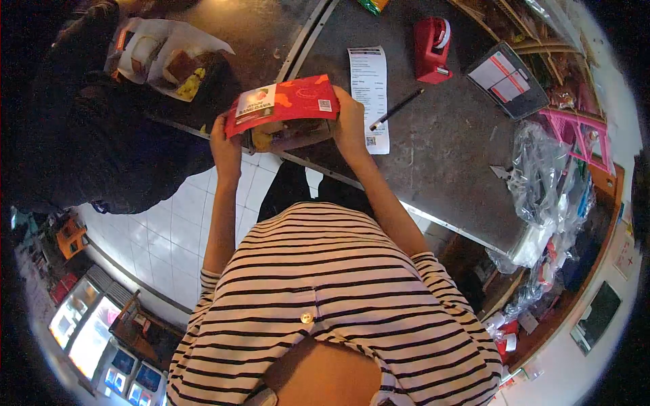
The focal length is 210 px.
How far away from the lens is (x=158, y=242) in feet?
4.487

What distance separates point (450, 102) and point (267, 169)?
1.042 meters

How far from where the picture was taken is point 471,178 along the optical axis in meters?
0.498

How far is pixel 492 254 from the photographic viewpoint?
2.567 ft

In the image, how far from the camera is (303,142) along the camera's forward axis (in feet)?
1.305

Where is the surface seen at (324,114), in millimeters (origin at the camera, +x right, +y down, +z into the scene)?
(-9, -124, 279)

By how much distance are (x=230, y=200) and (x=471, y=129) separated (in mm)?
590

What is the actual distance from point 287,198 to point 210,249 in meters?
0.346

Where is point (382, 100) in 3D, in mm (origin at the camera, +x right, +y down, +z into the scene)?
(111, -219, 406)

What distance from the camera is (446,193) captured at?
50.4 cm

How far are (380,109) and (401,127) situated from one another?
0.064m

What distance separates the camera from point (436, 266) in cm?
28.2

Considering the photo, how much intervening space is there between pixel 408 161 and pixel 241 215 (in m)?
1.192

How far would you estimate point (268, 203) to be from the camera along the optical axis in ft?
1.830

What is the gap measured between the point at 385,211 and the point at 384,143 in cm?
18.8

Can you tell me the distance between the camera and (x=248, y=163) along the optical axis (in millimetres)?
1202

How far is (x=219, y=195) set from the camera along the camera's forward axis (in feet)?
0.948

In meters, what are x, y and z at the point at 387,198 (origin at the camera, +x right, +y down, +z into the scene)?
(0.090, -0.005, 0.326)
